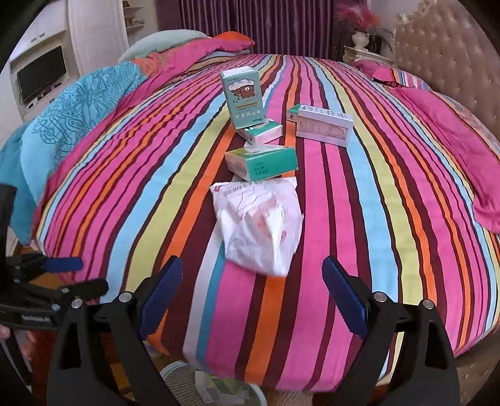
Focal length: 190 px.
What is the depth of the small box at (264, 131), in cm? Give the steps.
True size ≈ 5.8 cm
Edge pixels: (244, 139), (282, 125)
Apparent size = sqrt((282 - 244)^2 + (139 - 125)^2) = 40 px
Distance from the camera = focal length * true size / apparent size = 190 * 5.8 / 40 = 27.6 cm
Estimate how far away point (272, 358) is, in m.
0.113
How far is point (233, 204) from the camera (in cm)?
15.1
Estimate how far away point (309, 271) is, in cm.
15.1
